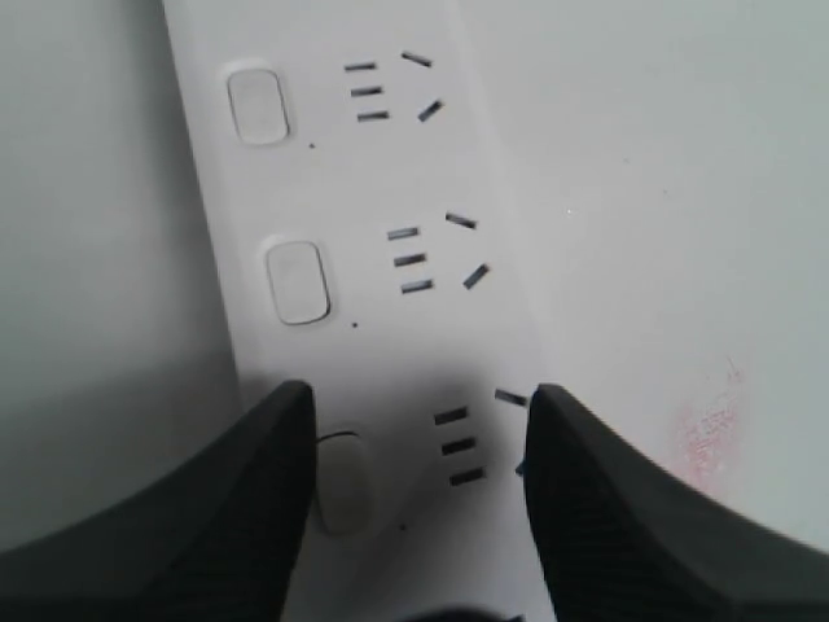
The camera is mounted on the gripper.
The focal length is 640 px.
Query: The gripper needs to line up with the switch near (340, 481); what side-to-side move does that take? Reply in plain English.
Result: 16 millimetres left, roughly.
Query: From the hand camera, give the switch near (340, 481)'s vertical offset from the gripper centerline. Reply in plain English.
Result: You need 8 millimetres down.
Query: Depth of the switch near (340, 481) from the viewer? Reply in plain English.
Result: Approximately 129 millimetres.
